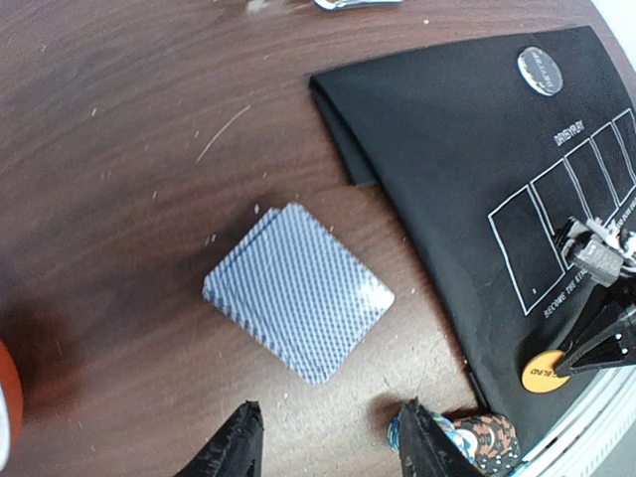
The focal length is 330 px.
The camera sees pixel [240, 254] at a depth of 19 centimeters.
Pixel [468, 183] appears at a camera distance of 25 centimeters.
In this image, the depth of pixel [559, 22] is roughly 34 centimeters.
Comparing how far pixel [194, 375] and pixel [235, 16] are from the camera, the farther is pixel [235, 16].
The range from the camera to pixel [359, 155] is 22 centimeters.
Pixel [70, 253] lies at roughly 18 centimeters from the camera.
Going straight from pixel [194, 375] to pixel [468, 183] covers 25 centimeters.
